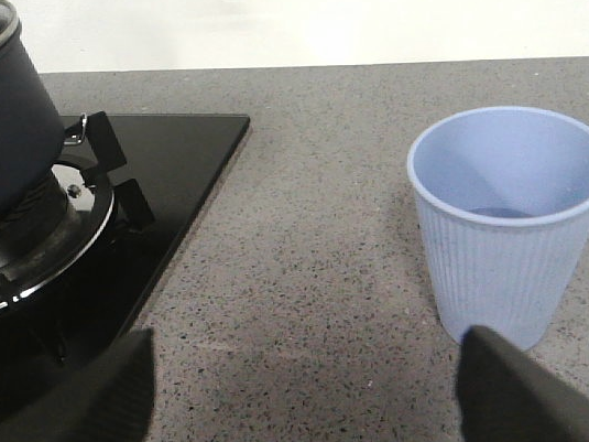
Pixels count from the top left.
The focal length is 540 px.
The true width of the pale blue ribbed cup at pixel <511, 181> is 0.08 m.
